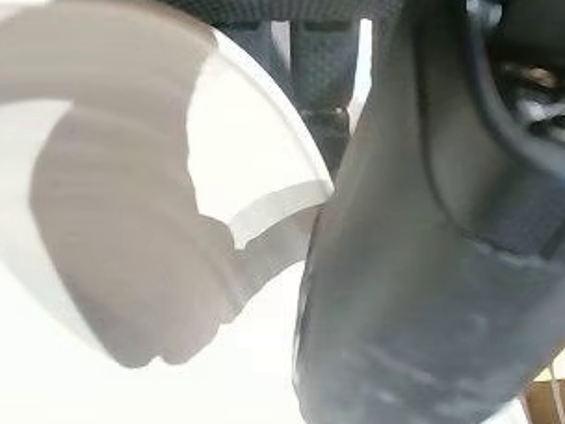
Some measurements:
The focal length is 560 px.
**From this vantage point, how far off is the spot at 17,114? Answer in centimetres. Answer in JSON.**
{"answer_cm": 8.5}

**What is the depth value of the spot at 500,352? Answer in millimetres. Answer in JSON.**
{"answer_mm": 69}

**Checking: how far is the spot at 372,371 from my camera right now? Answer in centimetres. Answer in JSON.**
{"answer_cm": 7.7}

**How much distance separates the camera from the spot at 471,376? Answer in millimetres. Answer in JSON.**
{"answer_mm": 73}

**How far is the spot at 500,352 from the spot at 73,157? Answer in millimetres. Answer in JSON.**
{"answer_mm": 71}

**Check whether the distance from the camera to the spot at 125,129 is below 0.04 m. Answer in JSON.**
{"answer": false}

